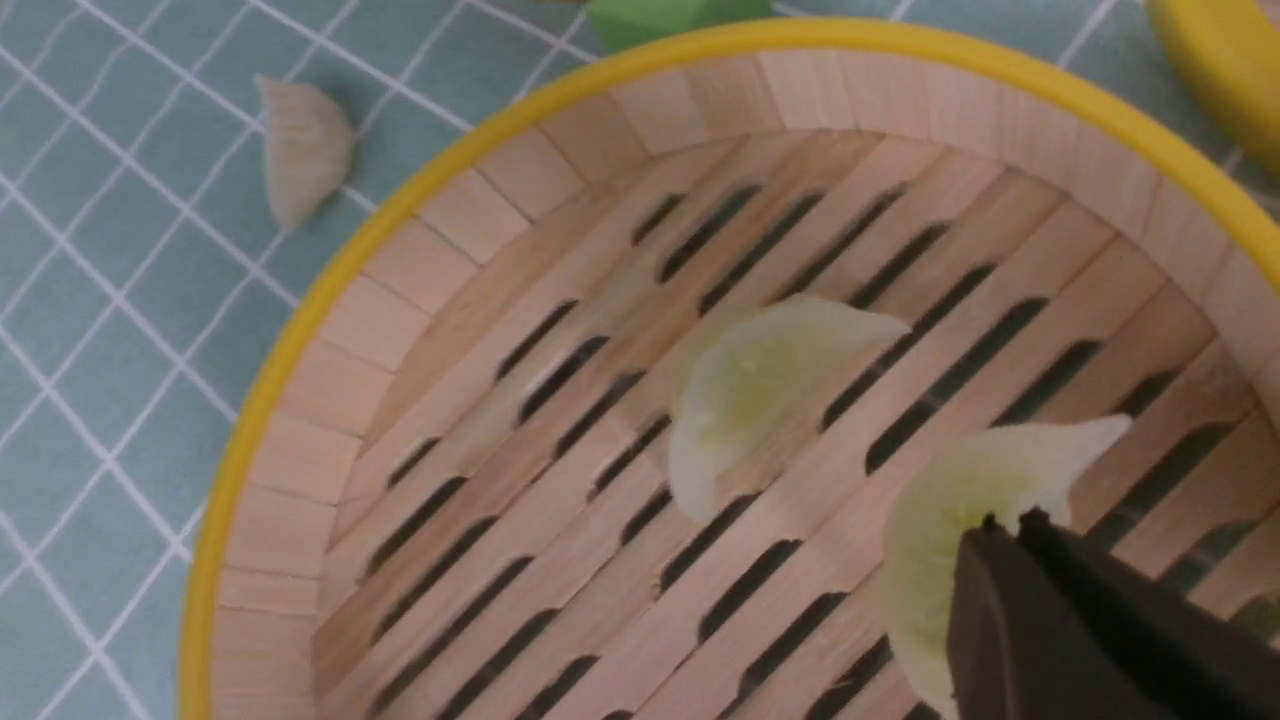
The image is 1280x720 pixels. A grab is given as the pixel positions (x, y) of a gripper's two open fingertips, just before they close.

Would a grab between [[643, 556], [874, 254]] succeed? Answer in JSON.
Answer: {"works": true}

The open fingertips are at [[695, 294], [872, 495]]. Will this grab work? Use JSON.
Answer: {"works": true}

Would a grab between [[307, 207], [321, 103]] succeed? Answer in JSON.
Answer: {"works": false, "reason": "too_narrow"}

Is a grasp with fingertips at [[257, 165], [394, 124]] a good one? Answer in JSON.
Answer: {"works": true}

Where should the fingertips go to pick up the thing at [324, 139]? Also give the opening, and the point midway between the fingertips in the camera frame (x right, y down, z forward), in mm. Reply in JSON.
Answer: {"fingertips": [[302, 233], [326, 80]], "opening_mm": 62, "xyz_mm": [-119, -77, 316]}

